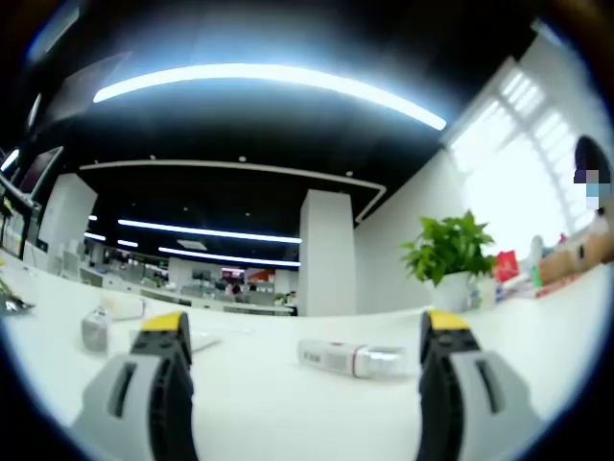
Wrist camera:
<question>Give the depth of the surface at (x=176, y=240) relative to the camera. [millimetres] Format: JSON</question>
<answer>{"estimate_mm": 4469}</answer>
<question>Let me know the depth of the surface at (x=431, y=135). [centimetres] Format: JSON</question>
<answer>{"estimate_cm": 193.7}</answer>
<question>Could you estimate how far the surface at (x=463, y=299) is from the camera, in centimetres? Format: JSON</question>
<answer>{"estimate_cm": 47.3}</answer>
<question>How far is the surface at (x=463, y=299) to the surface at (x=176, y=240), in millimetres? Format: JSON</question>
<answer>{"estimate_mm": 5578}</answer>
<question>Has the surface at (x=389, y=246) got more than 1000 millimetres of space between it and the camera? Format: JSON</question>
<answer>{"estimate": true}</answer>
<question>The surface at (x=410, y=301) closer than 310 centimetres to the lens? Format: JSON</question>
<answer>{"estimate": true}</answer>
